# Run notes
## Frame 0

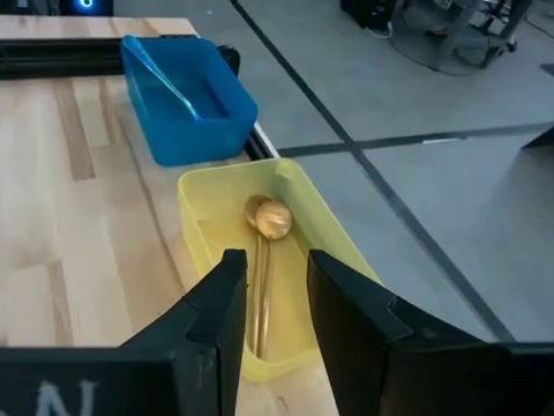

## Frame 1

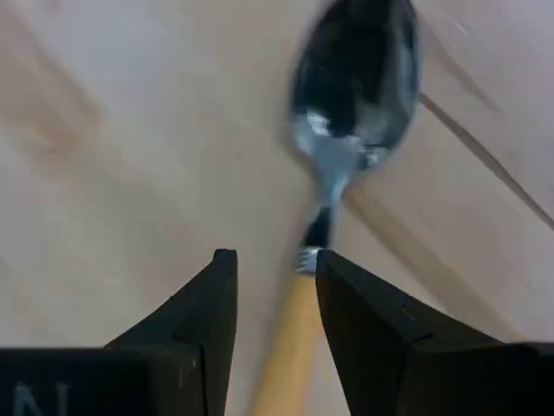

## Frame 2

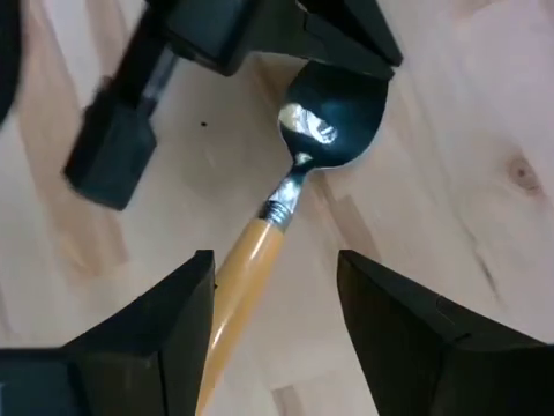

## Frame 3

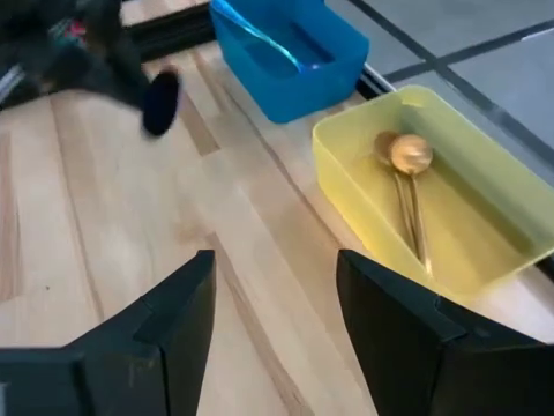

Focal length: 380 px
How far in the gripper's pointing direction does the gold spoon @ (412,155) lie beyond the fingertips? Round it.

26 cm

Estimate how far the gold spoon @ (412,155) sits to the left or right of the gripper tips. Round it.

Right by 15 cm

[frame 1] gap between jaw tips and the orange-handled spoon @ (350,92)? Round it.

6 cm

